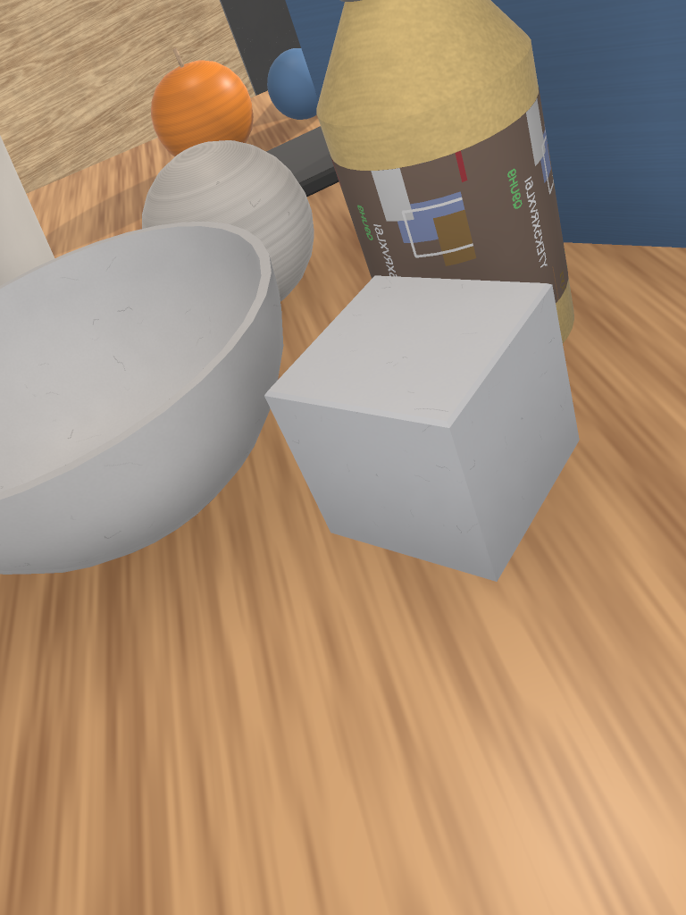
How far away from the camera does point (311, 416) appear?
0.182 metres

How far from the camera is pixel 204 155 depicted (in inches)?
11.28

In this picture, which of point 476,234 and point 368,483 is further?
point 476,234

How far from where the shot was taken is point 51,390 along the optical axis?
0.950ft

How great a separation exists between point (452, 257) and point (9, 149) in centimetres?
349.8

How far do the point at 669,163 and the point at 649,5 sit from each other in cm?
4.6

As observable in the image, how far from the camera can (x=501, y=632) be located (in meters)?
0.178

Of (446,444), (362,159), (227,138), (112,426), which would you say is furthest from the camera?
(227,138)

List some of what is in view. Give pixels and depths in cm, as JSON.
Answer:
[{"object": "bowl", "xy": [116, 368], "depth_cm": 29.4}]

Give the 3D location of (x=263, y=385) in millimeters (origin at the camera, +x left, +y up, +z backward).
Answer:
(21, 19, -213)

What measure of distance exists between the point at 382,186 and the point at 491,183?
0.028 metres

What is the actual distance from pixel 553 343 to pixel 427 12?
0.278ft

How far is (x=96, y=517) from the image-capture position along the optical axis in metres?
0.190

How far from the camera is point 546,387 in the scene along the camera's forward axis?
0.190 m

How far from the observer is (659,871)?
13.4 centimetres

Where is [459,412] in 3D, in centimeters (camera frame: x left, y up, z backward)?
(-2.3, 0.9, -16.0)

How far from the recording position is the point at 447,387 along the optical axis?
0.166 m

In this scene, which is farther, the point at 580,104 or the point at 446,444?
the point at 580,104
